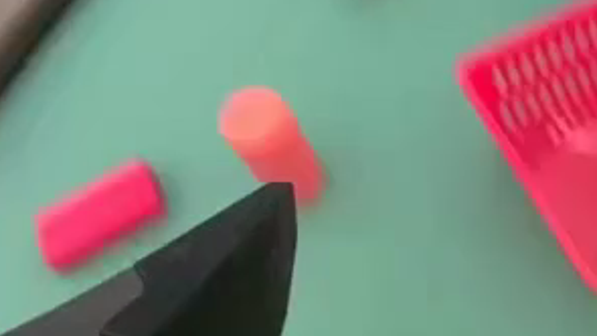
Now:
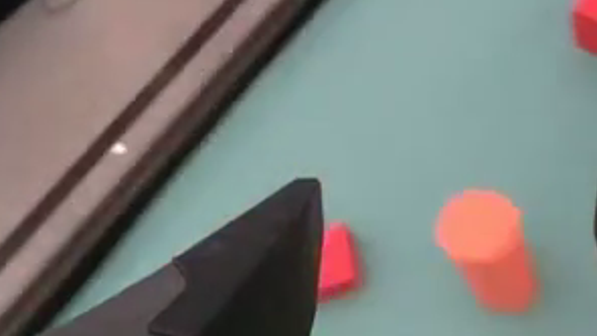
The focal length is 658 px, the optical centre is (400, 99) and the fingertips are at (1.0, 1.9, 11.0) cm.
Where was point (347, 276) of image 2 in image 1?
[149, 199]
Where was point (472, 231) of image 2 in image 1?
[247, 119]
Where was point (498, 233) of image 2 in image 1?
[270, 118]
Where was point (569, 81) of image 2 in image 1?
[335, 6]
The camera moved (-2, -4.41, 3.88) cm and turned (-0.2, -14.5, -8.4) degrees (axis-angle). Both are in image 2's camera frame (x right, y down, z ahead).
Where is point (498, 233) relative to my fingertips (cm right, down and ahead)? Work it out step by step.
Same point in image 1: (270, 118)
Lens distortion: small
With the camera's turn undone = (270, 118) rotated by (0.2, 14.5, 8.4) degrees = (436, 109)
Parallax in y = 109 − 233 = -124 px
Pixels from centre = 109 − 99 = 10 px
Depth = (focal length × move down − pixels from centre × move ahead) ÷ parallax = (658 × (-4.41) − 10 × 3.88) ÷ (-124) = (-2901.78 − 38.8) ÷ (-124) = -2940.58 ÷ (-124) = 23.7 cm
Right of the camera = (x − centre x) × depth ÷ focal length = (498 − 400) × 23.7 ÷ 658 = 3.5 cm
Down from the camera = (y − centre y) × depth ÷ focal length = (233 − 99) × 23.7 ÷ 658 = 4.8 cm
From the fingertips = (right, down, depth) − fingertips = (3.5, 4.8, 23.7) − (1.0, 1.9, 11.0) = (2.5, 2.9, 12.7) cm
Between the fingers? no
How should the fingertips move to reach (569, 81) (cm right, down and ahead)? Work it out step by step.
Same point in image 1: (335, 6)
Lens distortion: small
With the camera's turn undone = (335, 6) rotated by (0.2, 14.5, 8.4) degrees = (517, 6)
Parallax in y = 6 − 81 = -75 px
Pixels from centre = 6 − 99 = -93 px
Depth = (focal length × move down − pixels from centre × move ahead) ÷ parallax = (658 × (-4.41) − (-93) × 3.88) ÷ (-75) = (-2901.78 − (-360.84)) ÷ (-75) = -2540.94 ÷ (-75) = 33.9 cm
Right of the camera = (x − centre x) × depth ÷ focal length = (569 − 400) × 33.9 ÷ 658 = 8.7 cm
Down from the camera = (y − centre y) × depth ÷ focal length = (81 − 99) × 33.9 ÷ 658 = -0.9 cm
From the fingertips = (right, down, depth) − fingertips = (8.7, -0.9, 33.9) − (1.0, 1.9, 11.0) = (7.7, -2.8, 22.9) cm
Between the fingers? no
